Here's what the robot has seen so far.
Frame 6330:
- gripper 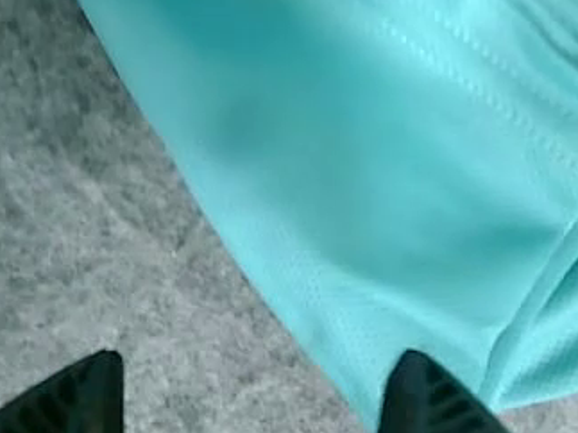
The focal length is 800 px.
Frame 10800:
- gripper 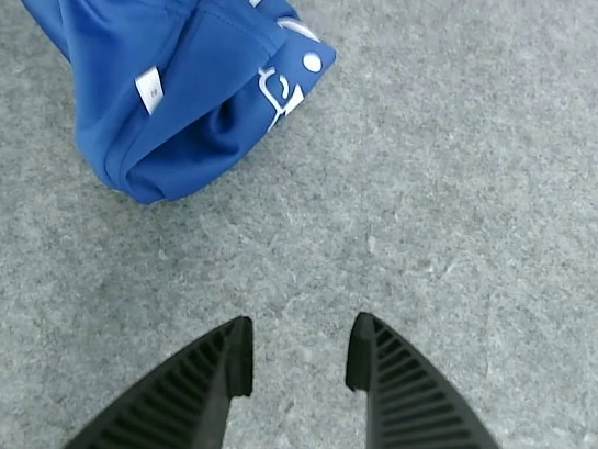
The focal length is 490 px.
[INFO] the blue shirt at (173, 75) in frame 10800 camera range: 24.9 cm
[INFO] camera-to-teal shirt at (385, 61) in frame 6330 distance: 16.3 cm
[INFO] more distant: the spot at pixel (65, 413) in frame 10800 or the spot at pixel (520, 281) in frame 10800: the spot at pixel (520, 281) in frame 10800
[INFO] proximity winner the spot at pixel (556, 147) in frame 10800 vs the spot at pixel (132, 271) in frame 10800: the spot at pixel (132, 271) in frame 10800
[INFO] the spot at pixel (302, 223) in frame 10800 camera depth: 28.7 cm
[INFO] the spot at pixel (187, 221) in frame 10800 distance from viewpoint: 27.9 cm
